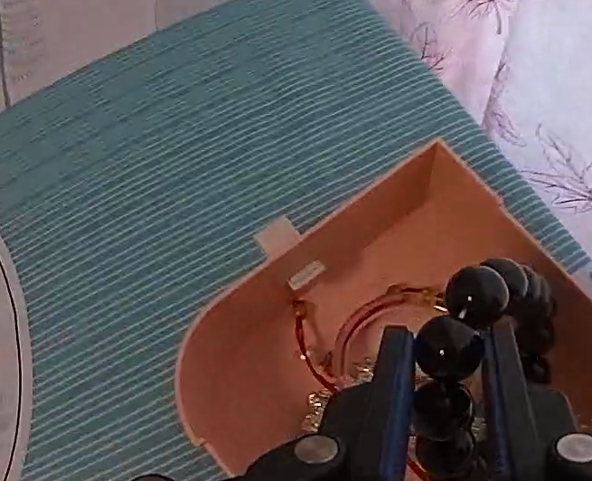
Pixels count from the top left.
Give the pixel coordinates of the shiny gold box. can't see any shiny gold box
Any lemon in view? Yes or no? no
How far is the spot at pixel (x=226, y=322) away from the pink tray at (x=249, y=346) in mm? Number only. 25
